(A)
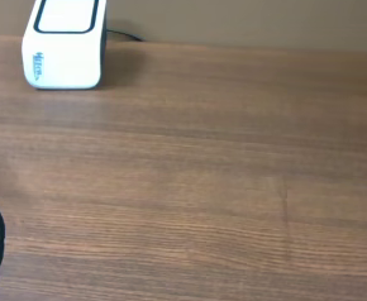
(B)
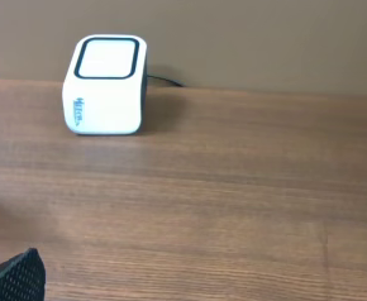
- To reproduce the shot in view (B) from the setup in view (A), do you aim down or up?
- Up.
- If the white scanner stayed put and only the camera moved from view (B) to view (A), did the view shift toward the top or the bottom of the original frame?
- The bottom.
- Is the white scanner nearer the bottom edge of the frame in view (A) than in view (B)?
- No.
